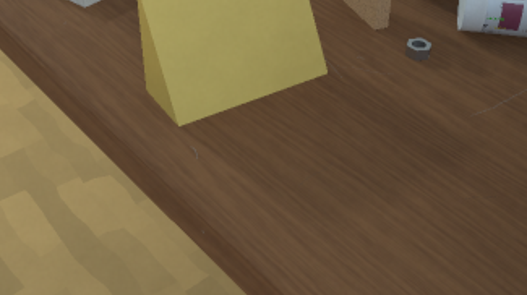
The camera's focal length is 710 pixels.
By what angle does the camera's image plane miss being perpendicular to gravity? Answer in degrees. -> 51°
